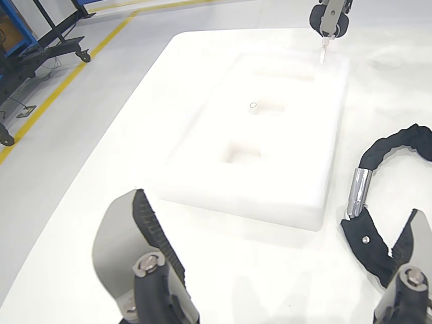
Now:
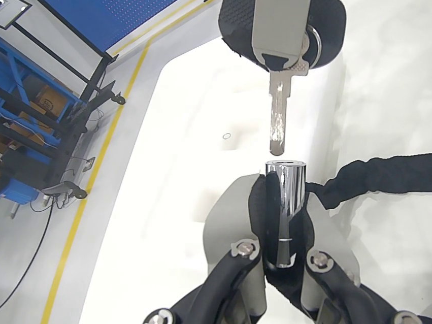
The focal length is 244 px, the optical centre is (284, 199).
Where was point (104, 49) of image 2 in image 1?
[82, 2]
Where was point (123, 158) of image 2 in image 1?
[71, 116]
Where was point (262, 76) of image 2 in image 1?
[288, 71]
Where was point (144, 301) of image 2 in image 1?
hidden
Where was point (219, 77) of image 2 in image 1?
[247, 60]
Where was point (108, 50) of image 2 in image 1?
[86, 5]
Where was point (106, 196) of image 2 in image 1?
[38, 150]
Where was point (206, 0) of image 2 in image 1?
out of view
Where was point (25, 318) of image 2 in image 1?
out of view
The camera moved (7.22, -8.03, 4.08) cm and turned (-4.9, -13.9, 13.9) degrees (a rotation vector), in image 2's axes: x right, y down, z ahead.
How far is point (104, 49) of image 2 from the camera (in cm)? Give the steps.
In image 1: (82, 2)
Lens distortion: too large to triangulate
Depth by eye ≈ 289.1 cm
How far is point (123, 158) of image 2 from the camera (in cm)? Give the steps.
In image 1: (71, 116)
Lens distortion: too large to triangulate
Depth by eye ≈ 173.7 cm
